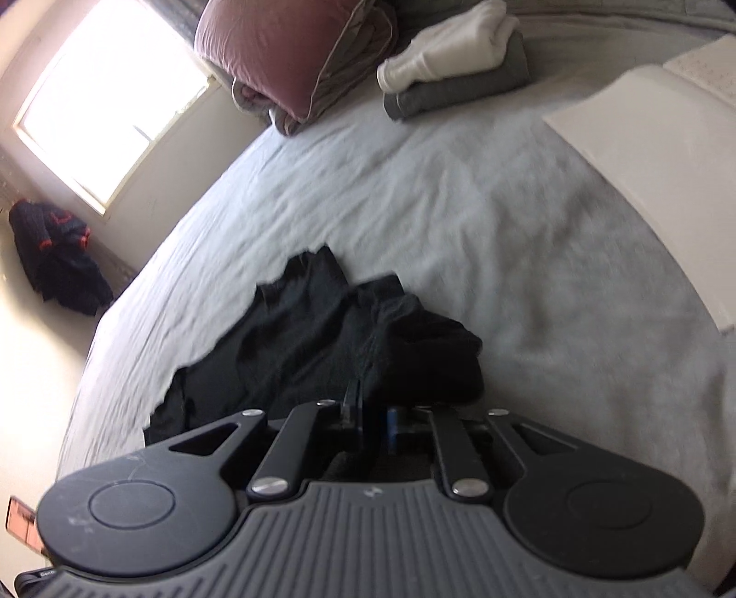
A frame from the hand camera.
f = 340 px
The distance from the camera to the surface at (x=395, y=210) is 31.3 cm.
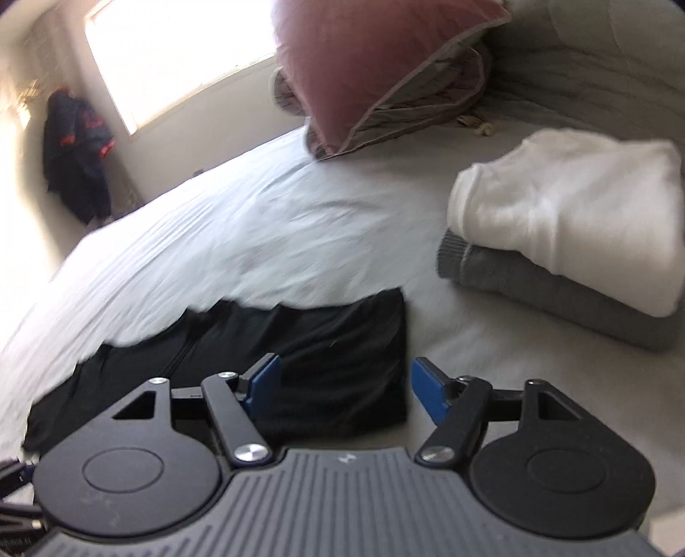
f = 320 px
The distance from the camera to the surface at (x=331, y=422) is 19.3 cm.
